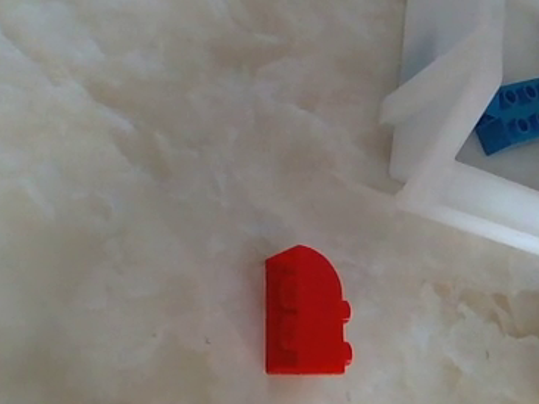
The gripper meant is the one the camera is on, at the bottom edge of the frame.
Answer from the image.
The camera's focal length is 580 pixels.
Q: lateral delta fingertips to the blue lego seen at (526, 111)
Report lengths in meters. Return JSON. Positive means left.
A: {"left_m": -0.135}
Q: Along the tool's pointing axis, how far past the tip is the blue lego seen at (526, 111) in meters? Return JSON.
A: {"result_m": 0.222}
